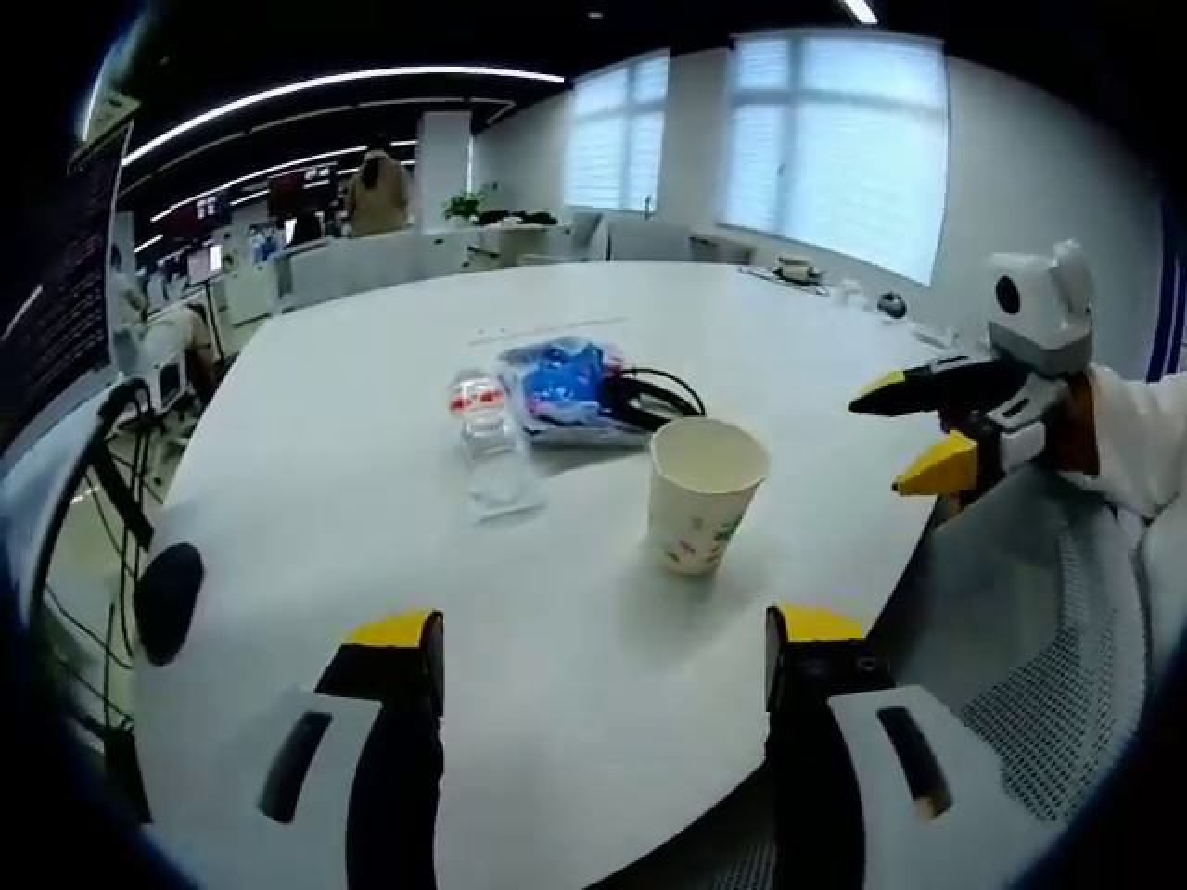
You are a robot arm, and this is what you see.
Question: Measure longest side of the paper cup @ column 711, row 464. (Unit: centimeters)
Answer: close to 9.4 cm

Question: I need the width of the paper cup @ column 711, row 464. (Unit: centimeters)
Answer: 5.5 cm or so.

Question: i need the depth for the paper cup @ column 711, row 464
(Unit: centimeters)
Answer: Depth: 24.0 cm.

